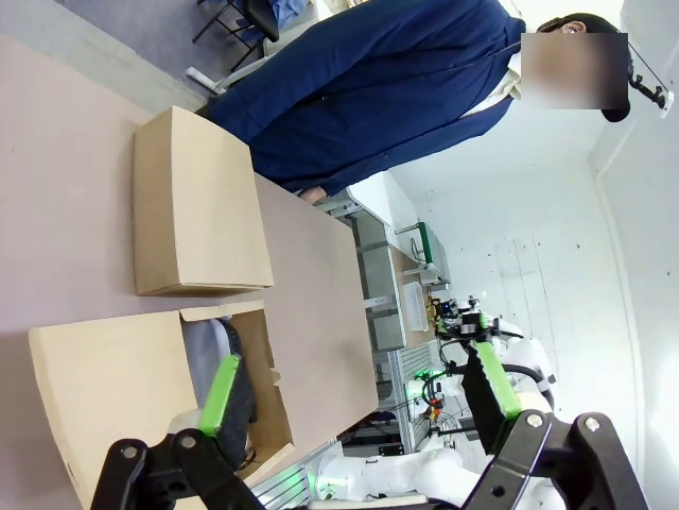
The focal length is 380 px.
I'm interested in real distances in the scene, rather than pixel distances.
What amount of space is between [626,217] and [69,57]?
3.967 m

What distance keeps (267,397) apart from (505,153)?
329.9 cm

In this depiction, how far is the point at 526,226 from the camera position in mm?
3298

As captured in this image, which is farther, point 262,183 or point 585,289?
point 585,289

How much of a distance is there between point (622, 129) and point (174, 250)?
3.460 meters

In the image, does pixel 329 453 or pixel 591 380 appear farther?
pixel 591 380

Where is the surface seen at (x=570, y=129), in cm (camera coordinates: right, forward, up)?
(200.8, 280.0, 114.5)

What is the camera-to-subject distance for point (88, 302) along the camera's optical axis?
1.255 ft

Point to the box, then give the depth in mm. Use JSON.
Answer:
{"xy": [118, 384], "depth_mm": 305}

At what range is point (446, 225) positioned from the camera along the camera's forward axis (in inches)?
141.50

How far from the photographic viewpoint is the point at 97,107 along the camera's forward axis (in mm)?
427

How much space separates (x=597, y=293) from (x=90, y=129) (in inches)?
147.15

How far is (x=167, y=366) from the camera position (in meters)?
0.372

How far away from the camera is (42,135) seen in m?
0.345

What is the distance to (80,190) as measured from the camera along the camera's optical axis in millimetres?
393

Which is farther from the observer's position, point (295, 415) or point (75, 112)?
point (295, 415)

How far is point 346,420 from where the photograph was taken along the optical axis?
93.1cm

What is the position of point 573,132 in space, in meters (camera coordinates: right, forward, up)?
(2.073, 2.846, 1.138)
